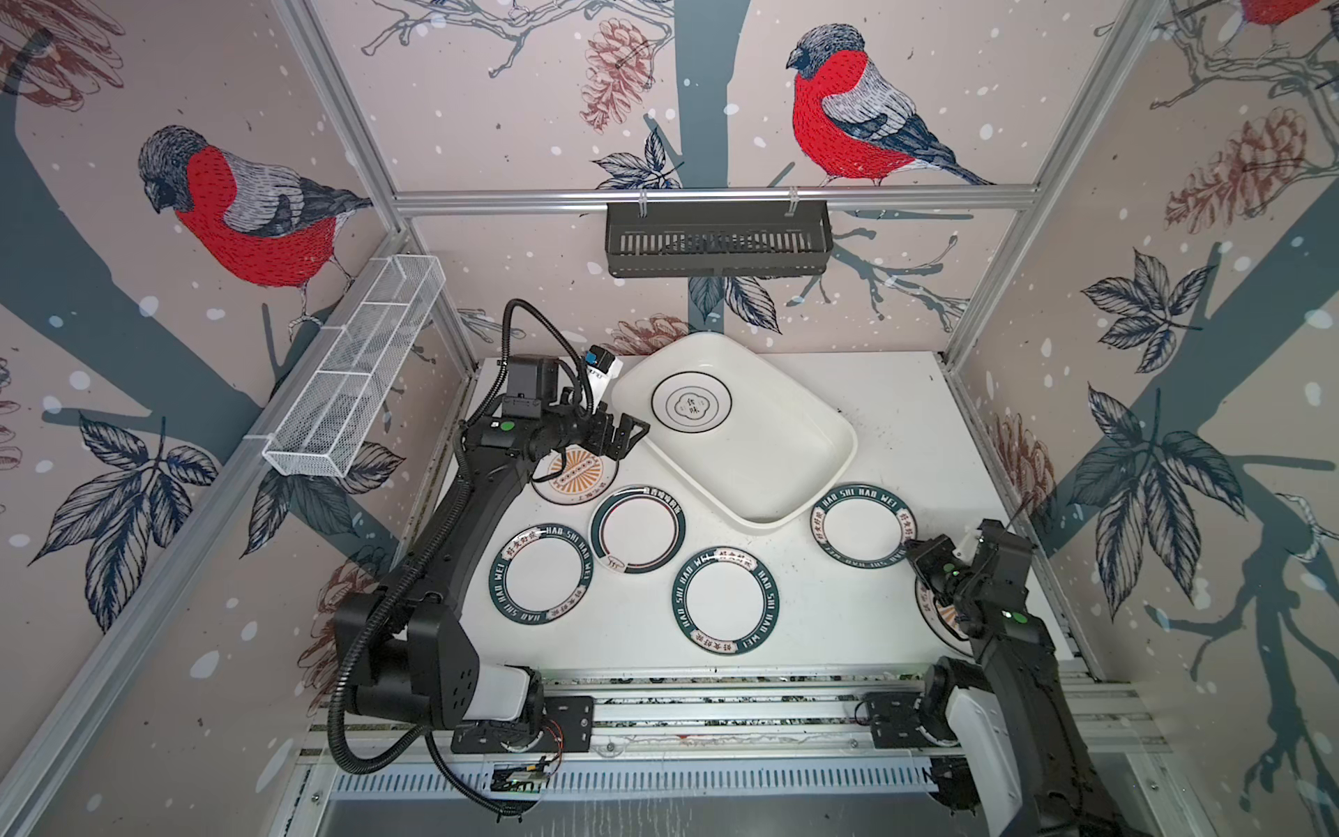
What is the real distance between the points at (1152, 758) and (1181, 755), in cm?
4.4
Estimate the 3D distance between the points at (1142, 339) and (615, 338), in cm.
96.9
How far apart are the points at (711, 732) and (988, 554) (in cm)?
46.5
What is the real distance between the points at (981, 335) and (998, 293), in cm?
11.5
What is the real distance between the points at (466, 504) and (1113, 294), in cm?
95.3
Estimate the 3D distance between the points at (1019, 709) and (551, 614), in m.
0.65
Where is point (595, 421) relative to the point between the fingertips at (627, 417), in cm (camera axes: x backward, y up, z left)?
9.9, -0.3, 3.4
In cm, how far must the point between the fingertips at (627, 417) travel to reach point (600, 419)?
10.8
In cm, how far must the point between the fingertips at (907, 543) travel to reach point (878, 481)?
17.5
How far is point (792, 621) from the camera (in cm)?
85.0
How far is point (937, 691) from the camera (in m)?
0.67
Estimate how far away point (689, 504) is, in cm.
97.9
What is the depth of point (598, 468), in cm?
103.4
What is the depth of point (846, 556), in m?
0.87
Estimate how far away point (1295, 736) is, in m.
0.57
